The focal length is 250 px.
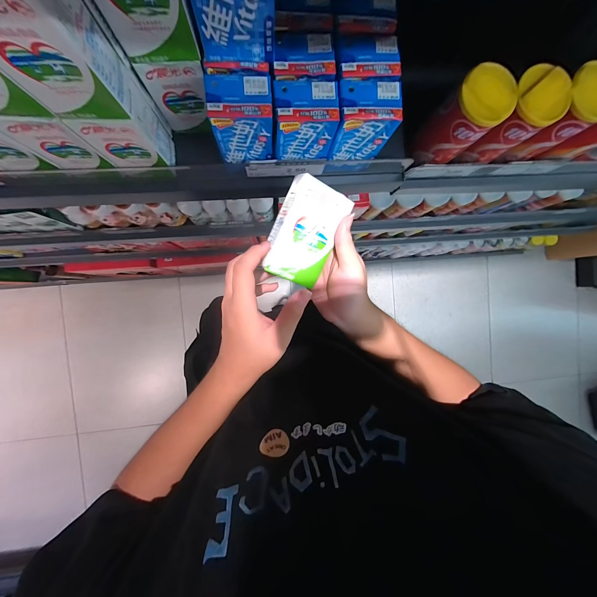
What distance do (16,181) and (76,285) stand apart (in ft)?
4.527

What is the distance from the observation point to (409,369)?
32.6 cm

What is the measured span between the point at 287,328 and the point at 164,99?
28.7 cm

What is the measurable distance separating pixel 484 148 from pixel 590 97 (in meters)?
0.099

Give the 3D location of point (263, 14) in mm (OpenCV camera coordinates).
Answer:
(-28, -227, 203)

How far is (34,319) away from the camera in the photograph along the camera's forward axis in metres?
1.395

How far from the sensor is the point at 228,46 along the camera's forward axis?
22.5 cm

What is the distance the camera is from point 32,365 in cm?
146.3

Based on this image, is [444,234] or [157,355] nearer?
[444,234]

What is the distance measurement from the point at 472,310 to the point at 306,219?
1751mm

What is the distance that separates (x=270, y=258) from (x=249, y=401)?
154mm

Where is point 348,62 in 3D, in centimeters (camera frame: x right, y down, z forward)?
(5.0, -23.4, 25.2)

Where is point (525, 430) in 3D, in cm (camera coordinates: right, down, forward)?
(21.0, 12.2, 23.4)

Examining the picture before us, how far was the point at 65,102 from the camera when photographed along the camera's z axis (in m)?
0.212

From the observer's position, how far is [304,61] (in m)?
0.251

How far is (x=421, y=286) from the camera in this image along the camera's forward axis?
156.3cm

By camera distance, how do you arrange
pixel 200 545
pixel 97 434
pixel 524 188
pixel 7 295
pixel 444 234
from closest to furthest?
pixel 200 545 → pixel 524 188 → pixel 444 234 → pixel 7 295 → pixel 97 434

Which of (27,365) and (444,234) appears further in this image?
(27,365)

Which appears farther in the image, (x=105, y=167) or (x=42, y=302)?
(x=42, y=302)

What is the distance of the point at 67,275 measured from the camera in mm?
1146

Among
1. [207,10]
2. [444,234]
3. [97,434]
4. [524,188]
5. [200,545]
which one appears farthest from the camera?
[97,434]

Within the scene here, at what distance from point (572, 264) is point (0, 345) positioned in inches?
134.02

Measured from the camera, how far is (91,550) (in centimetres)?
22.6
